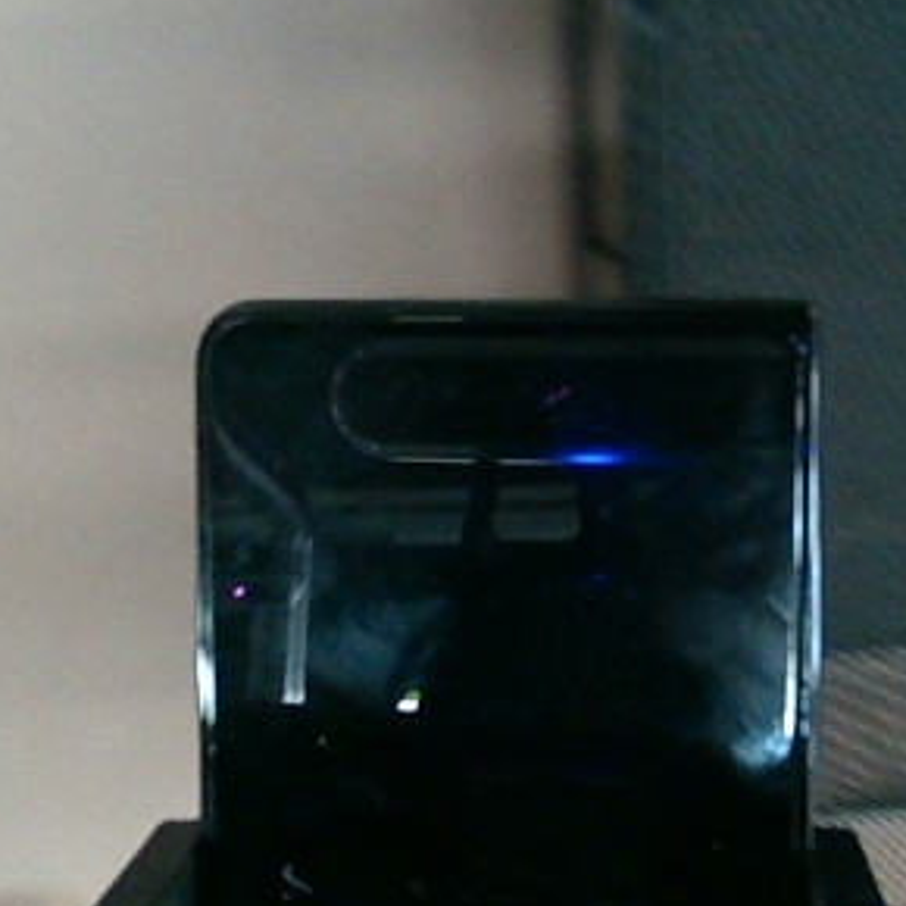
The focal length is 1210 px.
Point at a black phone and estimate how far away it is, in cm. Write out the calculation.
Position in the image: (507, 535)
Edge pixels: (204, 738), (810, 738)
Span in the image = 810 - 204 = 606 px
Real span ≈ 6.9 cm
Distance from the camera = focal length · real span / span in the image = 1210 · 6.9 / 606 = 13.8 cm
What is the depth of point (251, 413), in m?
0.134
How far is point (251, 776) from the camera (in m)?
0.137
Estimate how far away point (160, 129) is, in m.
0.326
